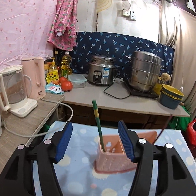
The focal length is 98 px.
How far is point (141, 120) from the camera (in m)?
0.74
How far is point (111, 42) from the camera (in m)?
0.92
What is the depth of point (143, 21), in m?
0.82
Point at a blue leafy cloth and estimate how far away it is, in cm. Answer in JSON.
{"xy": [118, 48], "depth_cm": 93.5}
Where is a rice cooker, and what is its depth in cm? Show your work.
Location: (102, 70)
Endpoints: (99, 85), (105, 55)
Span in pixels = √((105 − 99)² + (85 − 55)²) = 31 px
Real span ≈ 26.5 cm
Distance = focal length × real span / span in pixels = 98 × 26.5 / 31 = 83.8 cm
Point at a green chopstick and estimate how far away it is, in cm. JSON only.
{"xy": [98, 125], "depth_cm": 21.6}
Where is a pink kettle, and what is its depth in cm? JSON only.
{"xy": [34, 78], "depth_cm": 44.5}
